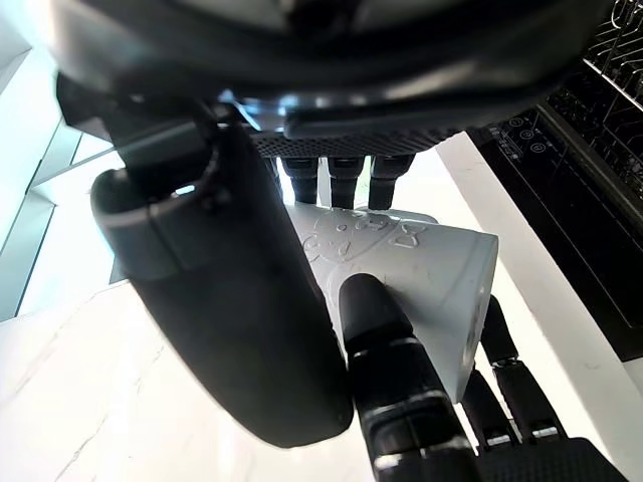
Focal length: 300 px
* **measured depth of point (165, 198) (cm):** 4.5
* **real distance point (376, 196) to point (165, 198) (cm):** 12.0
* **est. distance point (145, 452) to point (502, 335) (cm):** 63.9
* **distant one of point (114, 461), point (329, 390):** point (114, 461)
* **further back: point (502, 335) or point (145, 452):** point (145, 452)
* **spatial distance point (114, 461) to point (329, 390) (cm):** 72.7
